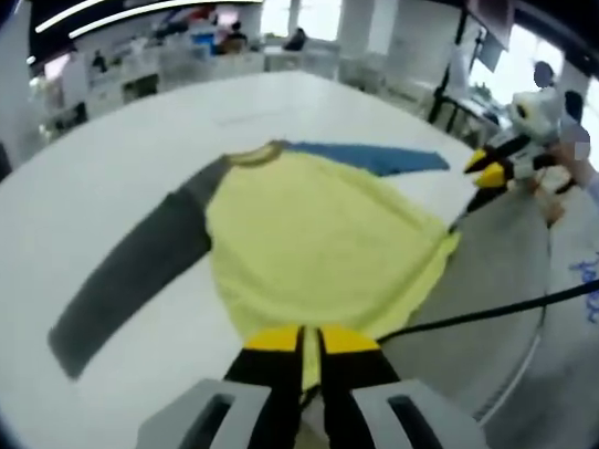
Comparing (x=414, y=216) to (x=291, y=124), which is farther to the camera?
(x=291, y=124)

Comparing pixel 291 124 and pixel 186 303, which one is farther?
pixel 291 124

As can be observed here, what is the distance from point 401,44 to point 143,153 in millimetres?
5188

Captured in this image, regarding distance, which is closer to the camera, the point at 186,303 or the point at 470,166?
the point at 186,303

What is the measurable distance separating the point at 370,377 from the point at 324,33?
18.565ft

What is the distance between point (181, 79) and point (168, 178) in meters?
1.732

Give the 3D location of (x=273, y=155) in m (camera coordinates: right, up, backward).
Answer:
(-0.053, 0.140, -0.463)

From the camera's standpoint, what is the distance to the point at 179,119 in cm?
59.7

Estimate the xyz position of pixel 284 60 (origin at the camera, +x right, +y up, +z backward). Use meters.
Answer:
(-0.190, 1.896, -2.238)

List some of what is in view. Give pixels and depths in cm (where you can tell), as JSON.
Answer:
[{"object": "garment", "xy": [311, 244], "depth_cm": 31.6}, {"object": "white worktop", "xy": [79, 189]}]

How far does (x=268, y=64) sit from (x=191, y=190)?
8.588 feet

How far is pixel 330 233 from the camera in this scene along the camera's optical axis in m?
0.333

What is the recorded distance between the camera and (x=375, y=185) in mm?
417

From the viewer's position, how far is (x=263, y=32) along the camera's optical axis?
4266 mm

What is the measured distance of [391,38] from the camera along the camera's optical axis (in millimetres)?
3289

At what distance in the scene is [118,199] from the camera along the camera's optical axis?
0.345 m

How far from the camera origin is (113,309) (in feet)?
0.696

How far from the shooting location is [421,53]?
324.6 centimetres
